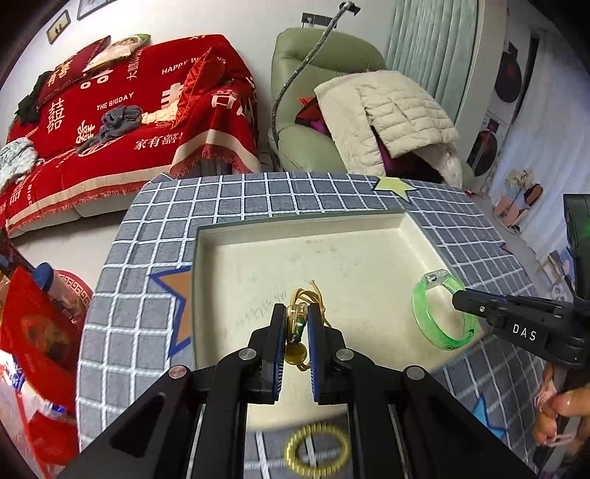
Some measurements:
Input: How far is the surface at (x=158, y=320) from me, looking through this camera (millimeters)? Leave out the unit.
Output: 192
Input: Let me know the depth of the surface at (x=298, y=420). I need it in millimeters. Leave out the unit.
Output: 149
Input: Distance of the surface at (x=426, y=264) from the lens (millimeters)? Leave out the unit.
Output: 278
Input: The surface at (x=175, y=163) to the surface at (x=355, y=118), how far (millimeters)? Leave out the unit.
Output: 643
